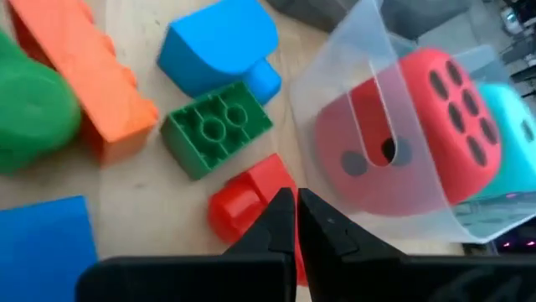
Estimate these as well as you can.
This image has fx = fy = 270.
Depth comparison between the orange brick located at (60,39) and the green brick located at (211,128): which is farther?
green brick
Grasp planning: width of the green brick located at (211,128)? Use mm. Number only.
30
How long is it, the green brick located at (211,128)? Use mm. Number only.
50
